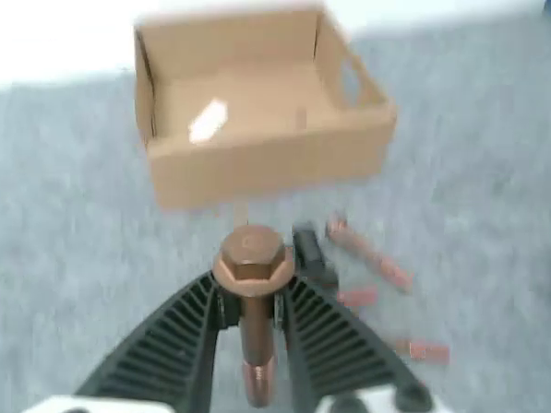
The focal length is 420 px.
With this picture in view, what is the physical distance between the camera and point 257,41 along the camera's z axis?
44.4 cm

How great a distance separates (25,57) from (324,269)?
0.378m

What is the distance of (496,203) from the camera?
0.357 m

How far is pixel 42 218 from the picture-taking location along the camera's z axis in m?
0.336

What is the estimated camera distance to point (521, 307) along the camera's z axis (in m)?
0.298

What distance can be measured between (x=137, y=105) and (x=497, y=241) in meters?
0.304

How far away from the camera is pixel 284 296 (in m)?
0.116

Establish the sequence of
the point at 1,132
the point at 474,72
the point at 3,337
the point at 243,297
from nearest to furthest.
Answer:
the point at 243,297
the point at 3,337
the point at 1,132
the point at 474,72

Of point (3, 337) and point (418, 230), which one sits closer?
point (3, 337)

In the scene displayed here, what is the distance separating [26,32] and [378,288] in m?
0.412

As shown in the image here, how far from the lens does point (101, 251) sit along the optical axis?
0.318 metres

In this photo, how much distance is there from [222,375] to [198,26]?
32.7 centimetres

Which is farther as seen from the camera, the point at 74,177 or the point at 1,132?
the point at 1,132

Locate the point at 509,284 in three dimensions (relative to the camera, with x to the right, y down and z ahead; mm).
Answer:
(172, 58, 309)

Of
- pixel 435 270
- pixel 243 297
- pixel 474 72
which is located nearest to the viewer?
pixel 243 297

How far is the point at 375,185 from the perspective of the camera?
367 mm

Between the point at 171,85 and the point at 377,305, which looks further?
the point at 171,85

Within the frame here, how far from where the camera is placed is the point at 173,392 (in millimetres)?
83

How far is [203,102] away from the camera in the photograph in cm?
43.1

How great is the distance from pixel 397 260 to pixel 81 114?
33.3cm

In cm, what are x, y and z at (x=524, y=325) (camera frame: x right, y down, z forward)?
(17.2, 8.2, 28.9)

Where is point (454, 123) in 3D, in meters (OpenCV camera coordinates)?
(0.181, -0.084, 0.422)

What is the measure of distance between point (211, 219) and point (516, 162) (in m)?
0.286
